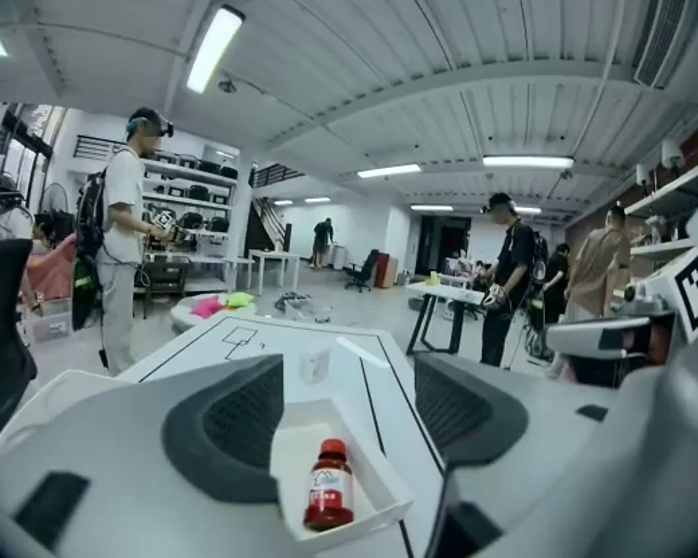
pixel (257, 293) camera depth: 3.34 m
pixel (428, 322) observed depth: 2.37 m
lens-to-pixel (356, 102) distance: 1.91 m
sensor-to-pixel (522, 200) distance: 3.71 m
depth at pixel (440, 130): 2.26 m
distance from camera to pixel (498, 118): 1.66 m
direct distance pixel (385, 99)–pixel (356, 102): 0.44 m
direct distance pixel (440, 130)–pixel (498, 118): 0.82 m
